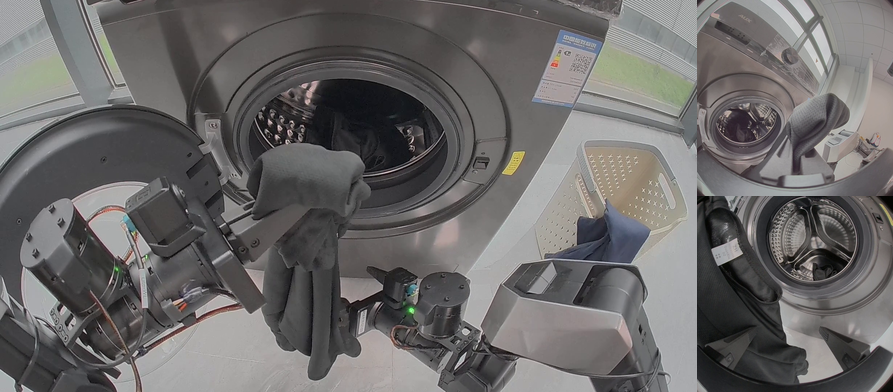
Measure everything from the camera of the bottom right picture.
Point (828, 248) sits 30.8 centimeters from the camera.
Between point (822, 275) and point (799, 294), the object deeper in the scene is point (822, 275).
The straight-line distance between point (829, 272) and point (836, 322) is 19.6 centimeters.
